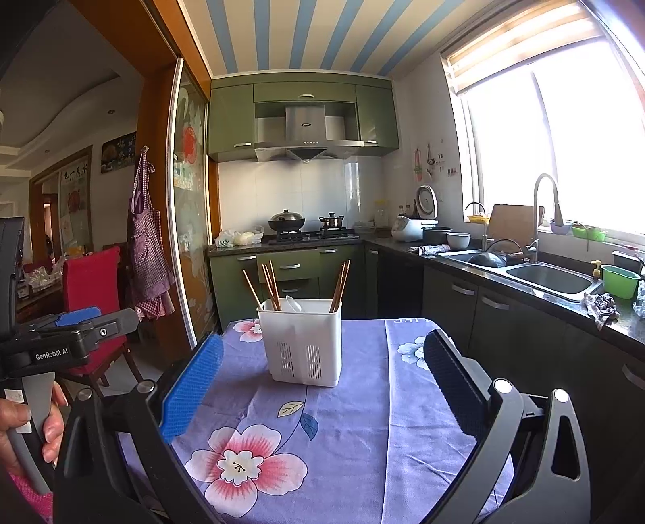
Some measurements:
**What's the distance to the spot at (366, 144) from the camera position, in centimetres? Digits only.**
202.9

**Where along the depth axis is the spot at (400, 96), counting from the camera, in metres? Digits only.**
1.943

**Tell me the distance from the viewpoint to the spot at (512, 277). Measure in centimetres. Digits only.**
68.9

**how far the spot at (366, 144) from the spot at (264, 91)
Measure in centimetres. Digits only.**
106.2

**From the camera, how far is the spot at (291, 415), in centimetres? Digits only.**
35.8

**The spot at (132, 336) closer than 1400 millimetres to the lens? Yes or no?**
No

